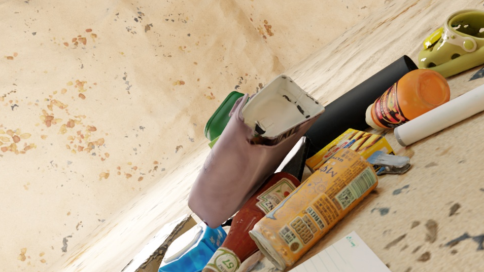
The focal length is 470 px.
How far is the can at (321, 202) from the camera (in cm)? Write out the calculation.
Edges: (264, 254), (365, 159)
True size parallel to the image plane ≈ 15.1 cm
Apparent size = √((365 − 264)² + (254 − 159)²) = 139 px
Depth = focal length × true size / apparent size = 470 × 15.1 / 139 = 51.1 cm
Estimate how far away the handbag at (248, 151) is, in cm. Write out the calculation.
Edges: (297, 84), (193, 212)
True size parallel to the image plane ≈ 23.3 cm
Apparent size = √((297 − 193)² + (212 − 84)²) = 165 px
Depth = focal length × true size / apparent size = 470 × 23.3 / 165 = 66.4 cm
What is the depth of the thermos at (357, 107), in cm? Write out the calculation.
Edges: (307, 140), (417, 68)
True size parallel to the image plane ≈ 21.1 cm
Apparent size = √((417 − 307)² + (140 − 68)²) = 131 px
Depth = focal length × true size / apparent size = 470 × 21.1 / 131 = 75.7 cm
